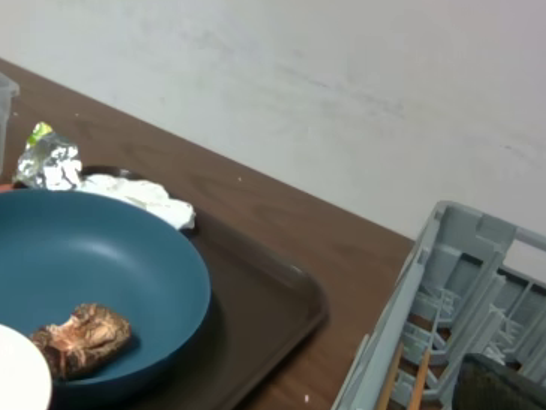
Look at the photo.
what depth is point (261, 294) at 0.424 m
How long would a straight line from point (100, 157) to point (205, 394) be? 0.368 m
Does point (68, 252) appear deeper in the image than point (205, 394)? Yes
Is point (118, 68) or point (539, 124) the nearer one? Point (539, 124)
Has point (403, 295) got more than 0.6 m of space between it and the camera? No
